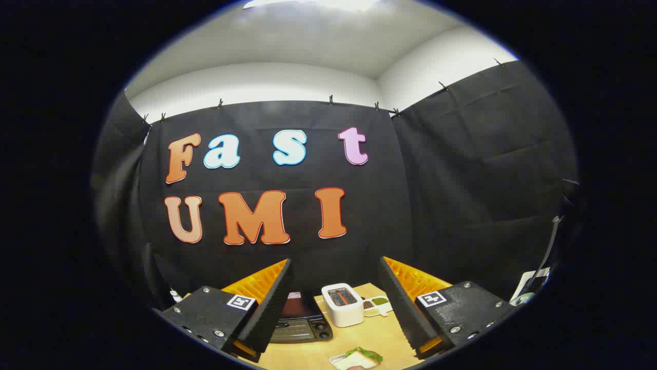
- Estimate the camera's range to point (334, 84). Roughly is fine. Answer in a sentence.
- From the look of it, point (334, 84) is 1.72 m from the camera.
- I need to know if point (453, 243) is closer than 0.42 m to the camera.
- No.
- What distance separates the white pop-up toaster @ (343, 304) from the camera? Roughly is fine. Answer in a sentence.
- The white pop-up toaster @ (343, 304) appears at a camera distance of 0.45 m.
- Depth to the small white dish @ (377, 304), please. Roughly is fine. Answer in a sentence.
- In camera coordinates, the small white dish @ (377, 304) has a depth of 0.57 m.
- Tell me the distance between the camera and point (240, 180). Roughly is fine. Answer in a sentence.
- The photo places point (240, 180) at a depth of 0.74 m.
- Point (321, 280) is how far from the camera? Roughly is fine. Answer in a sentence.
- The estimated depth of point (321, 280) from the camera is 0.75 m.
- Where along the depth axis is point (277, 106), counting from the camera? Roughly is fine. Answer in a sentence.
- The estimated depth of point (277, 106) from the camera is 0.88 m.
